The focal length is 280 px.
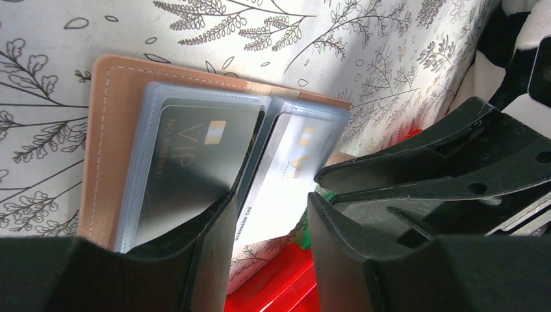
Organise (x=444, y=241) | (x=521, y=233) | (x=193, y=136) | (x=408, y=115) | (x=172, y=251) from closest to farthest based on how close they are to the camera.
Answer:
(x=444, y=241), (x=172, y=251), (x=193, y=136), (x=521, y=233), (x=408, y=115)

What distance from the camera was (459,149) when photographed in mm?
188

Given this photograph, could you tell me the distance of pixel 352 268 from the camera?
0.061m

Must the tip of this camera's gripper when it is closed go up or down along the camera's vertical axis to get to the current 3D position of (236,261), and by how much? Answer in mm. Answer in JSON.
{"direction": "down", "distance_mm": 60}

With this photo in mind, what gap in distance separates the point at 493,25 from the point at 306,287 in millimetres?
382

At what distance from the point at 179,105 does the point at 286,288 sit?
6.84 inches

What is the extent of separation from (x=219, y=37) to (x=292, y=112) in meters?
0.051

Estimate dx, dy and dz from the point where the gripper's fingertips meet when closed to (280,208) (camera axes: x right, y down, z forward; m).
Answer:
(0.004, 0.014, 0.033)

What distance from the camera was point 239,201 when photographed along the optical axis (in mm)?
153

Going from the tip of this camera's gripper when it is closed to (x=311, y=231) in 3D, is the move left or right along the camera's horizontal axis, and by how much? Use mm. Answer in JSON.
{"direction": "right", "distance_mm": 18}

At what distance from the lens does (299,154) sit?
16.4cm

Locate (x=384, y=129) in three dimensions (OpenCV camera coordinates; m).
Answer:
(0.110, -0.031, 0.286)

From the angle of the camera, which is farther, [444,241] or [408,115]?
[408,115]

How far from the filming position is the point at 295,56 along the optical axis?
14.1 centimetres

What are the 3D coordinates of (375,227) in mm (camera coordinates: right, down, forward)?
(60, 42, 170)

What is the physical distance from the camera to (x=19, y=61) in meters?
0.071

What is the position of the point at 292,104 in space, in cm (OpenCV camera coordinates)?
(0.8, -2.7, 13.9)

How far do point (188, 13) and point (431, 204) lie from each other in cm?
15.4

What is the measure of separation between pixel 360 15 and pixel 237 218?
136 mm

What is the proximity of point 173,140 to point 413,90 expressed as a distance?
26.8 cm

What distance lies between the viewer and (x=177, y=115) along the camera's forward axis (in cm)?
9.7

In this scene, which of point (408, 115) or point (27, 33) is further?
point (408, 115)

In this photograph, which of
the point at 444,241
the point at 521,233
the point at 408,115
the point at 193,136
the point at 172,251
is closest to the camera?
the point at 444,241

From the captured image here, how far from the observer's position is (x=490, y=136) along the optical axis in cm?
17.7

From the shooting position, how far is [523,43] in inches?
11.49

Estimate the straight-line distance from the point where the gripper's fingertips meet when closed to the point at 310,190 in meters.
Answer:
0.053

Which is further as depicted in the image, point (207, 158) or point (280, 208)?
point (280, 208)
